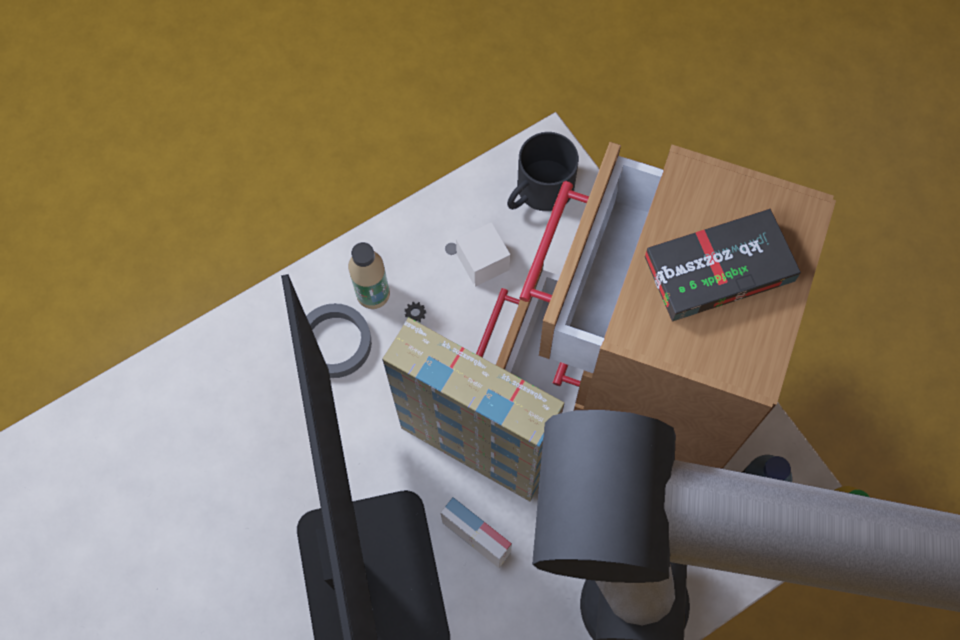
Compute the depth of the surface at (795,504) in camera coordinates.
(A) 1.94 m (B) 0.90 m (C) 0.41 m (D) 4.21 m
(B)
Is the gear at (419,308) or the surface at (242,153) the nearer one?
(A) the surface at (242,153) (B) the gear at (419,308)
(B)
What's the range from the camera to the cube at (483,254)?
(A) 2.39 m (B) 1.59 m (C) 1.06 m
(B)
